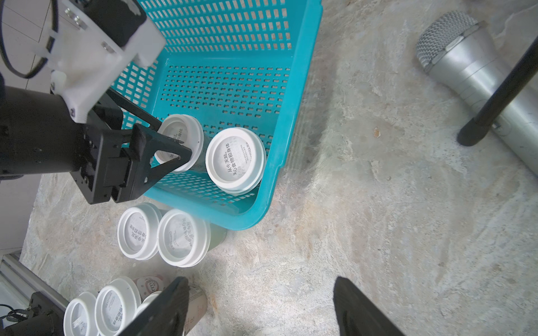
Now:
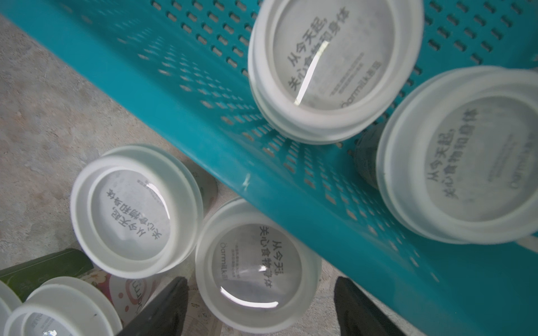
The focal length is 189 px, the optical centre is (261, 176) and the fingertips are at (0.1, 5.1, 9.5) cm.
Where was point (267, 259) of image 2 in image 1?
[185, 231]
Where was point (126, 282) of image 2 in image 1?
[146, 282]
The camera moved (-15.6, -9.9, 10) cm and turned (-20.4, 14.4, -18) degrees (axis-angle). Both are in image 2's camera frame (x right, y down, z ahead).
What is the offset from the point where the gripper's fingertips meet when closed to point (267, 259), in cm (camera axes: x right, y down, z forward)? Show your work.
Match in image 1: (185, 231)
Lens distortion: small
With the camera's turn undone = (185, 231) rotated by (20.4, -14.4, 18) degrees = (120, 128)
Parallax in x = 120 - 267 = -147 px
Pixels from centre = 120 - 261 = -141 px
Depth = (focal length * move right - pixels from centre * move ahead) / parallax = (189 * (-15.6) - (-141) * 10) / (-147) = (-2948.4 - (-1410)) / (-147) = -1538.4 / (-147) = 10.5 cm
Right of the camera: about 0.3 cm
Down from the camera: about 4.3 cm
Offset = (right, down, depth) - fingertips = (0.3, 4.3, 10.5) - (0.1, 5.1, 9.5) = (0.2, -0.8, 1.0) cm
Between the fingers? maybe
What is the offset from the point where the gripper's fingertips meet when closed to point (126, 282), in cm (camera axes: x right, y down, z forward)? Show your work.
Match in image 1: (146, 282)
Lens distortion: small
With the camera's turn undone = (146, 282) rotated by (20.4, -14.4, 18) degrees = (63, 169)
Parallax in y = 169 - 282 = -113 px
Pixels from centre = 169 - 176 = -7 px
Depth = (focal length * move down - pixels from centre * move ahead) / parallax = (189 * (-9.9) - (-7) * 10) / (-113) = (-1871.1 - (-70)) / (-113) = -1801.1 / (-113) = 15.9 cm
Right of the camera: about -11.3 cm
Down from the camera: about 8.3 cm
Offset = (right, down, depth) - fingertips = (-11.3, 8.3, 15.9) - (0.1, 5.1, 9.5) = (-11.4, 3.2, 6.4) cm
Between the fingers? no
